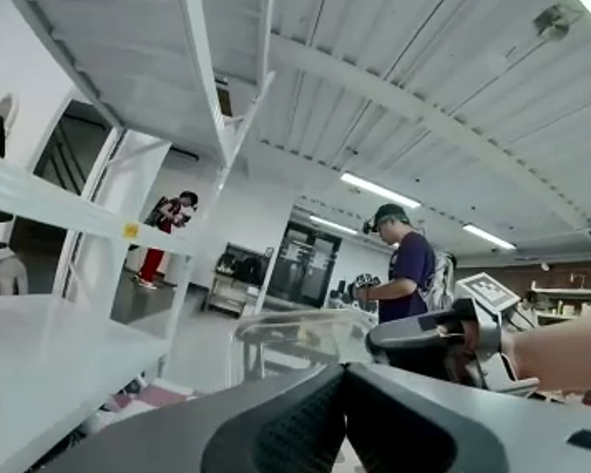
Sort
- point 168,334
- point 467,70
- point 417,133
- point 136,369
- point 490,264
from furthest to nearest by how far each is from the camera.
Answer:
1. point 490,264
2. point 417,133
3. point 467,70
4. point 168,334
5. point 136,369

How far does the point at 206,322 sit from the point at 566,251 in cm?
630.2

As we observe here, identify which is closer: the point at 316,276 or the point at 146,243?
the point at 146,243

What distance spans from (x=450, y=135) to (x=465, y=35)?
0.947 m

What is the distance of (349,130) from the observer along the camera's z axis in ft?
9.576

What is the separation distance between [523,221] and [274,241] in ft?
14.401

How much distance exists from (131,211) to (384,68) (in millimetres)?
2176

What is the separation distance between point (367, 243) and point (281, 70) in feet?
10.357

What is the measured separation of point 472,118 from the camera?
1.945 metres

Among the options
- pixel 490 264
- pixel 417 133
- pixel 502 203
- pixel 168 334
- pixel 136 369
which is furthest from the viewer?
pixel 490 264

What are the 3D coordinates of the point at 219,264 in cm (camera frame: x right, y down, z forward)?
(-134.2, 49.1, 447.1)

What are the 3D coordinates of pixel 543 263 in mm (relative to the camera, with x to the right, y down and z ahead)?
(4405, 450, 3184)

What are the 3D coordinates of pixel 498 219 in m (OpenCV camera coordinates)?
(3.459, -0.323, 3.463)

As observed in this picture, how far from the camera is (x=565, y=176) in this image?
1881 millimetres

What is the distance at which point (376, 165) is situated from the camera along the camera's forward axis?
3.472 m

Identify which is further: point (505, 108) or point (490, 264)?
point (490, 264)

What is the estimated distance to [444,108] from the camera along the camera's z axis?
200.3cm

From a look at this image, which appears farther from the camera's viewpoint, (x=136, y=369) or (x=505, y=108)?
(x=505, y=108)

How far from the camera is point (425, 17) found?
1293 mm

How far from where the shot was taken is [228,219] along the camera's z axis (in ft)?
15.281

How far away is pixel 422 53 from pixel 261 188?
3610 mm

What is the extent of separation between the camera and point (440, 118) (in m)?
2.003

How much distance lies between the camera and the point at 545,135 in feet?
5.281
